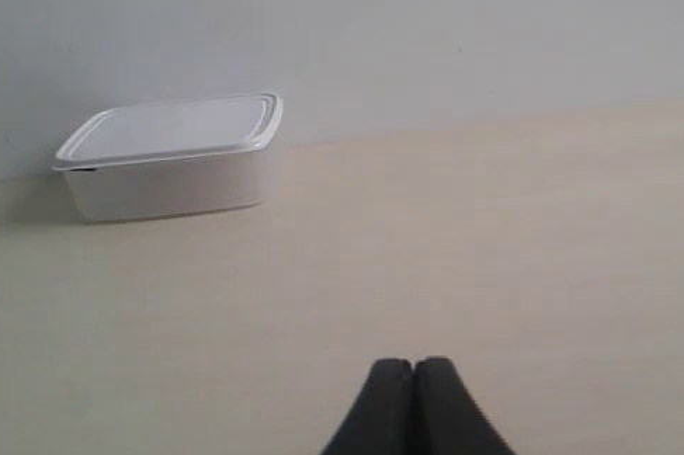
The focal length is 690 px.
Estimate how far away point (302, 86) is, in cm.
71.0
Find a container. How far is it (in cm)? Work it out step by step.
Position in the image: (169, 160)
Opposite edges: (55, 171), (268, 149)
Apparent span = √((268 - 55)² + (171 - 149)²) = 214 px
True span ≈ 18.3 cm
Depth = focal length · true span / apparent span = 690 · 18.3 / 214 = 59.0 cm
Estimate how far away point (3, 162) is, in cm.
74.9
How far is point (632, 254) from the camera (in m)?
0.491
